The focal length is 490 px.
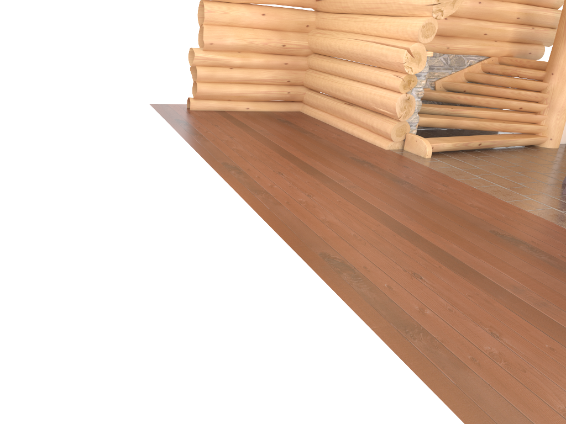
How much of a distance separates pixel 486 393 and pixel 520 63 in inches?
328

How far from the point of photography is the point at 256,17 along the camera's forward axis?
9.18m

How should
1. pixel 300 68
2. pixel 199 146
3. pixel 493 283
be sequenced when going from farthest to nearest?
1. pixel 300 68
2. pixel 199 146
3. pixel 493 283

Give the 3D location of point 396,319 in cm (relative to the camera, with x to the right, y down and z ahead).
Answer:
(75, 72, 326)

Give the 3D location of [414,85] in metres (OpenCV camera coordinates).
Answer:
(2.01, -1.93, 7.46)

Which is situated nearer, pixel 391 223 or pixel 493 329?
pixel 493 329

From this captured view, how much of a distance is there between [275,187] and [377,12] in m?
4.15

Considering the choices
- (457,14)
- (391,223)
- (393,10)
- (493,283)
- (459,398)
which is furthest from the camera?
(457,14)

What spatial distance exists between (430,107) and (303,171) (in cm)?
351

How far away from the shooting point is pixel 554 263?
169 inches

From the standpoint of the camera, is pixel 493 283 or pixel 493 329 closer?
pixel 493 329

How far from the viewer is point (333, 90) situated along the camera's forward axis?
9.05 m

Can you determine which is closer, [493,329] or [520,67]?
[493,329]

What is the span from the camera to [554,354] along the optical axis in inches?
120

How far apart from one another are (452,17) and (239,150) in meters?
4.87

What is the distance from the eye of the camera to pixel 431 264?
4.09 m

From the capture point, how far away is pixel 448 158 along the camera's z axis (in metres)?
7.53

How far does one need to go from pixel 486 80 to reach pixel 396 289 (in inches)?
278

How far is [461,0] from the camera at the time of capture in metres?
6.81

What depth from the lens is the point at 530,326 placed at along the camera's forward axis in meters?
3.33

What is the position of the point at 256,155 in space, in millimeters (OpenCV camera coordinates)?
(-363, -783, 6777)

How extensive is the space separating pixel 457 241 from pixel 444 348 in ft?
5.81

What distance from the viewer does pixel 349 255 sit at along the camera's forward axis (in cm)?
411
